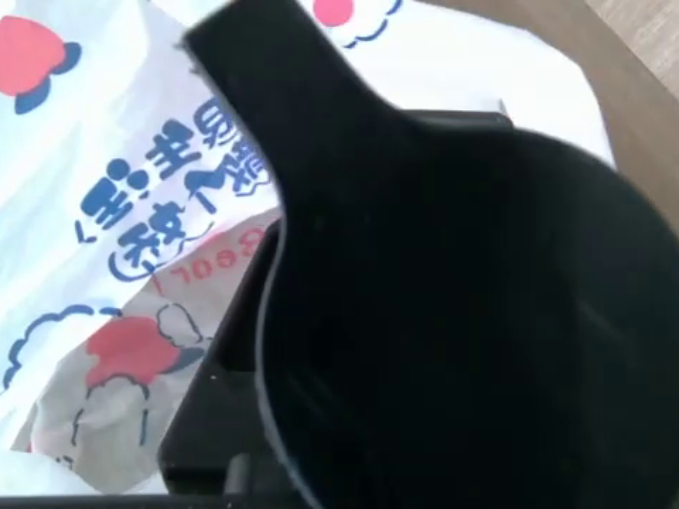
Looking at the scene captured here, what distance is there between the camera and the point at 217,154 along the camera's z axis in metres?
0.221

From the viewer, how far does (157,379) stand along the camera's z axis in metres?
0.233

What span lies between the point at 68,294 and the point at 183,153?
79 millimetres

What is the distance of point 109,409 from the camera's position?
0.747 ft

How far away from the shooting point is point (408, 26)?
17.6cm

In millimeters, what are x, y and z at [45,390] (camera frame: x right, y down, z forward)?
(-145, 67, 223)

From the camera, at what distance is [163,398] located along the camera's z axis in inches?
9.13

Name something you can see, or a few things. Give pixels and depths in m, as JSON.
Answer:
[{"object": "wooden desk", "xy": [655, 135], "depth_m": 0.247}]

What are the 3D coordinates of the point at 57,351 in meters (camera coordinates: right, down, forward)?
(-0.127, 0.044, 0.204)

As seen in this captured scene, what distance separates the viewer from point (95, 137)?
0.176 meters

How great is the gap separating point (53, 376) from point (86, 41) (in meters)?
0.163

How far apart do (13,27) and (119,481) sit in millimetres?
194

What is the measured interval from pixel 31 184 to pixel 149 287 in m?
0.096

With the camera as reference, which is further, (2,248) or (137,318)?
(137,318)

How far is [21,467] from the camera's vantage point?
0.634 ft

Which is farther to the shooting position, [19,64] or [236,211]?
[236,211]

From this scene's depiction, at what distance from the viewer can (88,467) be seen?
21.5cm
